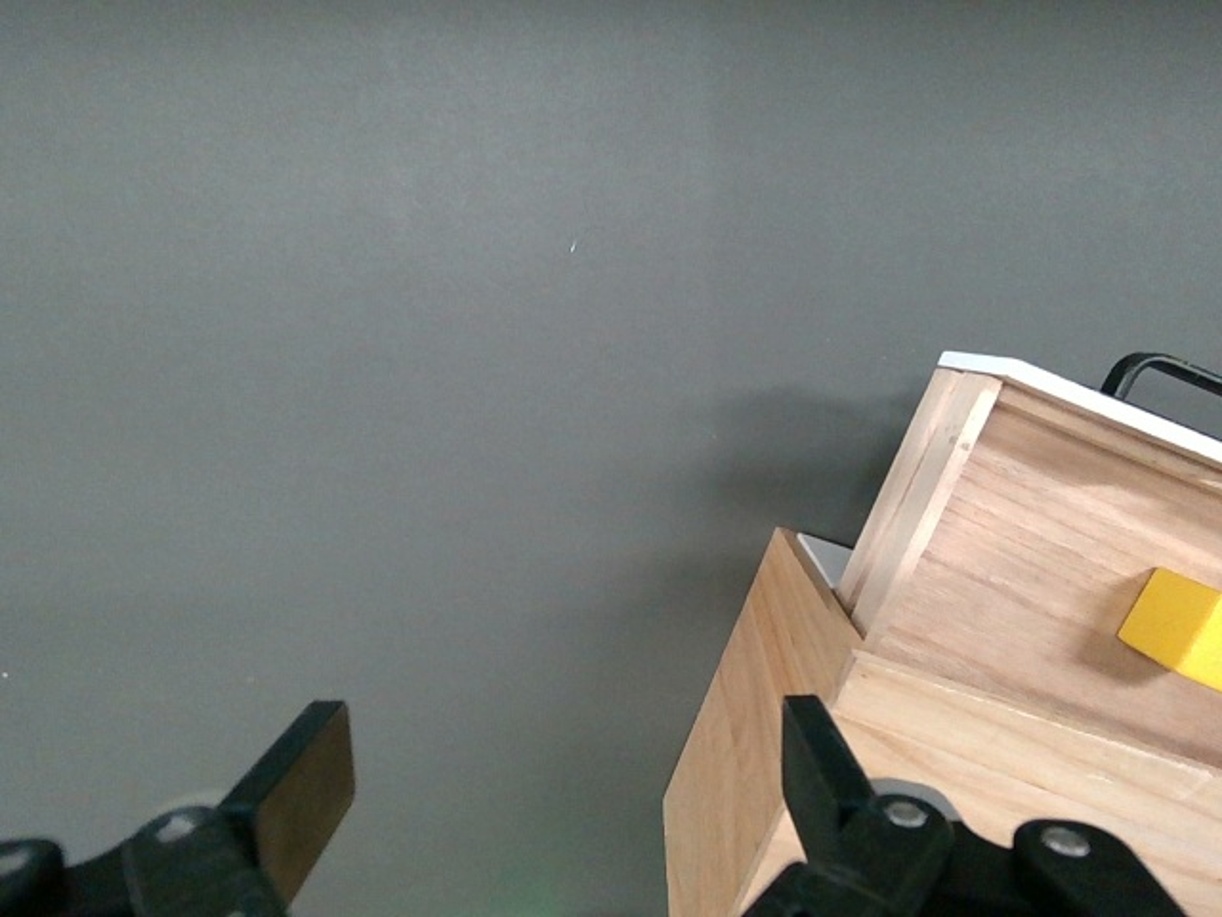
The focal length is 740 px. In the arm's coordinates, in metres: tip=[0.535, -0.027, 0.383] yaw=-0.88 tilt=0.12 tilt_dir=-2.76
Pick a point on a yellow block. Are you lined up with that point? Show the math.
Yellow block: at (1173, 625)
Spot straight below the gripper: (622, 442)
Gap right in the image: about 0.296 m
Gap up in the image: about -0.072 m
Image right, in the arm's axes = (cos(yaw), sin(yaw)) = (cos(-0.88), sin(-0.88)) = (0.637, -0.771)
Image up, in the arm's axes = (-sin(yaw), cos(yaw)) = (0.771, 0.637)
Move = gap right * image right + gap up * image up = 0.296 * (0.637, -0.771) + (-0.072) * (0.771, 0.637) = (0.133, -0.274) m
Goal = tip + move = (0.535, -0.027) + (0.133, -0.274) = (0.668, -0.301) m
Length of the move = sqrt(0.133^2 + (-0.274)^2) = 0.305 m
Lined up (within 0.02 m)? 0.305 >= 0.02, so no
